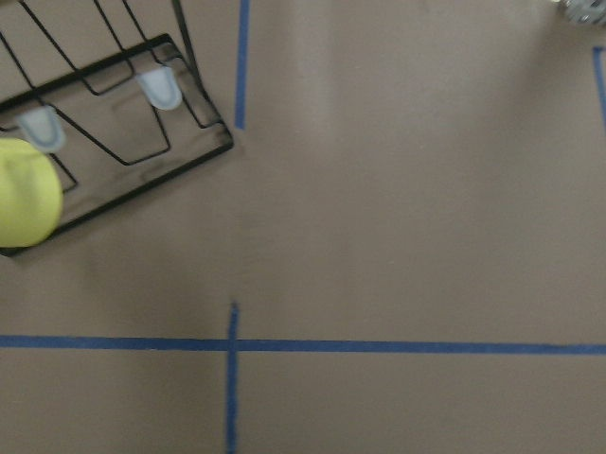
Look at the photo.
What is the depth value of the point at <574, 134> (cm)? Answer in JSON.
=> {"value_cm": 46.8}
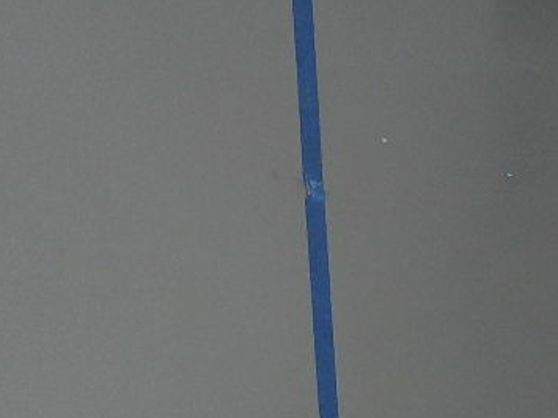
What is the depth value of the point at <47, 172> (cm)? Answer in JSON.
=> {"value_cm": 36.6}
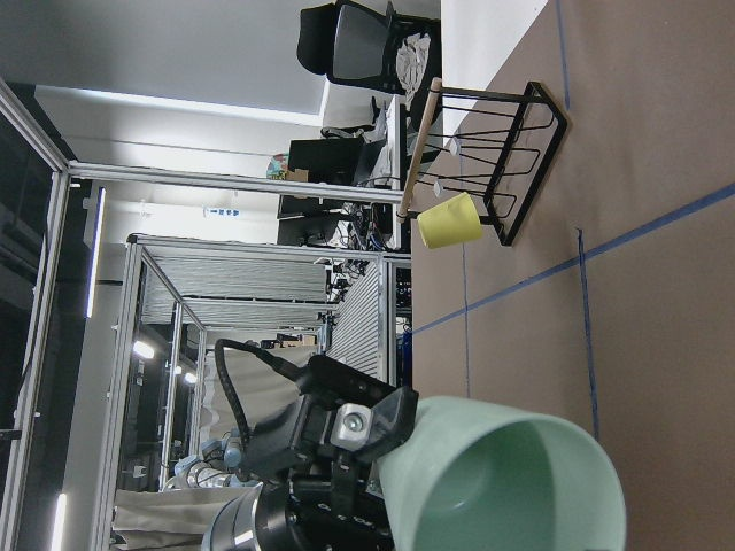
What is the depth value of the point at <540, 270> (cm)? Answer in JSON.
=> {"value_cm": 77.4}
